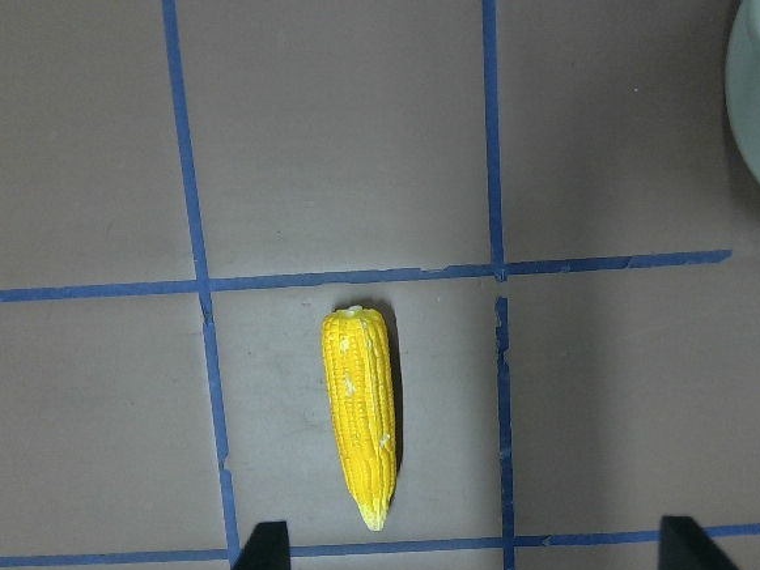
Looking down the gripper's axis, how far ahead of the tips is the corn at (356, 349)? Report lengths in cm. 29.1 centimetres
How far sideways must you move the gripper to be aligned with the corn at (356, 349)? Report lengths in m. Left by 0.062 metres
